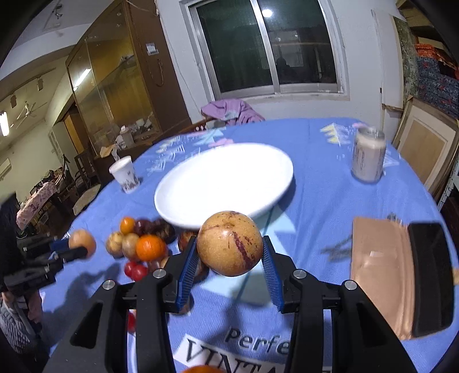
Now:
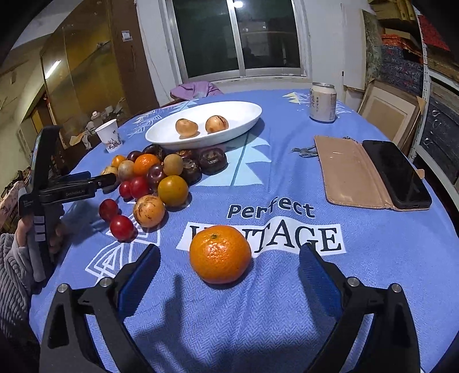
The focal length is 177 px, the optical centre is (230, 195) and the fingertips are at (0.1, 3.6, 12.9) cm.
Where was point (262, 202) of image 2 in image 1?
[265, 331]
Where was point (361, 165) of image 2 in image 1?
[398, 275]
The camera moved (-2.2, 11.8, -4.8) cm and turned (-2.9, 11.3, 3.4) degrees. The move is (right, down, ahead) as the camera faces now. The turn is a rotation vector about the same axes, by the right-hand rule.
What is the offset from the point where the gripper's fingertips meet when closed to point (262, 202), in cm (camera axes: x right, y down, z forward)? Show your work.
In image 1: (265, 331)
Lens distortion: too large to triangulate
Estimated depth ≈ 19.2 cm
Right of the camera = (x - centre x) · depth / focal length = (262 - 230) · 19.2 / 177 = 3.5 cm
Down from the camera = (y - centre y) · depth / focal length = (202 - 195) · 19.2 / 177 = 0.8 cm
Offset = (right, down, depth) - fingertips = (3.5, 0.8, 19.2) - (0.1, 3.6, 12.9) = (3.4, -2.8, 6.3) cm
Between the fingers? no
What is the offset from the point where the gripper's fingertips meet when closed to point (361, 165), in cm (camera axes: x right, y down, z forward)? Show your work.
In image 1: (398, 275)
Lens distortion: too large to triangulate
Estimated depth ≈ 20.7 cm
Right of the camera ≈ 19.4 cm
Down from the camera ≈ -4.5 cm
Offset = (right, down, depth) - fingertips = (19.4, -4.5, 20.7) - (0.1, 3.6, 12.9) = (19.3, -8.1, 7.8) cm
Between the fingers? no
